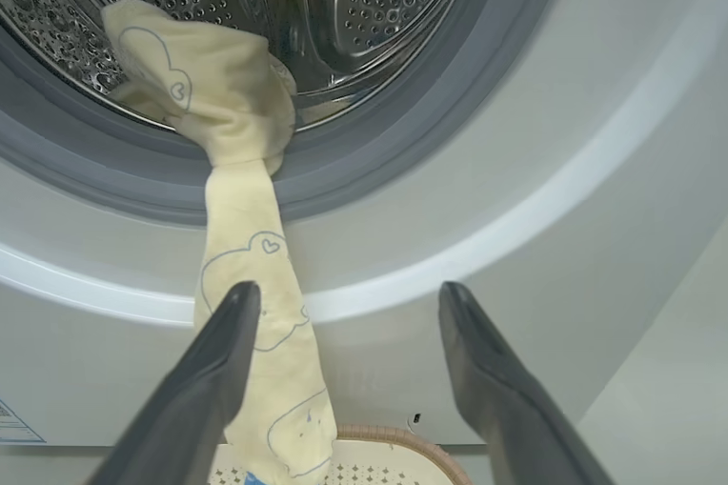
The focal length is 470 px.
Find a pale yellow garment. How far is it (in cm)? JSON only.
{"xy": [208, 74], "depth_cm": 26.7}
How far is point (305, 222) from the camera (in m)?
0.290
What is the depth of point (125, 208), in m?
0.278
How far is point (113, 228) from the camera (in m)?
0.290
